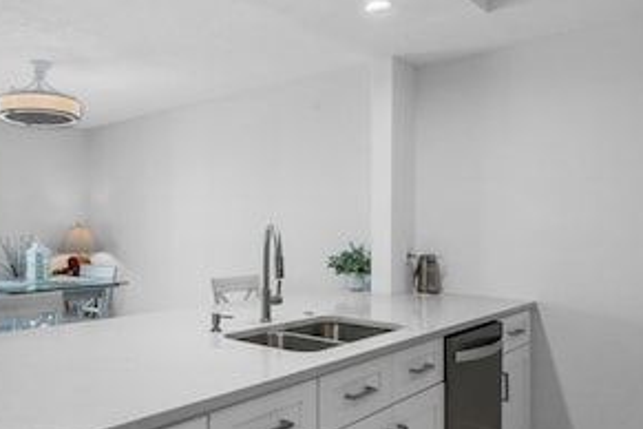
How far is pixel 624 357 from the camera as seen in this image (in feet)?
10.7

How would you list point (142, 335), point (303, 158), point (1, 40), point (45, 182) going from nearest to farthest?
point (142, 335) → point (1, 40) → point (303, 158) → point (45, 182)

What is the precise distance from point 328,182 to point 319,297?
3.57 feet

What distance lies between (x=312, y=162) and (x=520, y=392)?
6.64 feet

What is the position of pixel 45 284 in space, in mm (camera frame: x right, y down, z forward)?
(-2340, 588, 4368)

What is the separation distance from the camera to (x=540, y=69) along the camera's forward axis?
355cm

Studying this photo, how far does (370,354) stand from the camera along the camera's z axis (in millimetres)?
1856

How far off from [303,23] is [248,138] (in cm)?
179

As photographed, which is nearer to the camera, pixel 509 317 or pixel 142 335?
pixel 142 335

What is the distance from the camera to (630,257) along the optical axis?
327 cm

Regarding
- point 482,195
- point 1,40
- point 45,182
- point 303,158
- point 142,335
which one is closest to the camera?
point 142,335

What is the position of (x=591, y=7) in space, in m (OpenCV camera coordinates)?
(1.20, -0.97, 3.15)

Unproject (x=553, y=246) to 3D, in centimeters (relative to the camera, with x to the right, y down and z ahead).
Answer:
(117, 19, 346)

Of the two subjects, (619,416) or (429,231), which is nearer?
(619,416)

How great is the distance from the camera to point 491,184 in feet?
12.0

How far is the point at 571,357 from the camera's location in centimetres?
337

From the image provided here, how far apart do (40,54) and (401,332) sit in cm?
277

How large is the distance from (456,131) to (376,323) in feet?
5.59

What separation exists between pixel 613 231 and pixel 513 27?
115 centimetres

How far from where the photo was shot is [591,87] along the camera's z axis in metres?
3.41

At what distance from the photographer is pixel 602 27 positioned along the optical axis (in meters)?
3.39

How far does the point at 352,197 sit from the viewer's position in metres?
4.17

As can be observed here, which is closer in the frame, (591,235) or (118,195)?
(591,235)
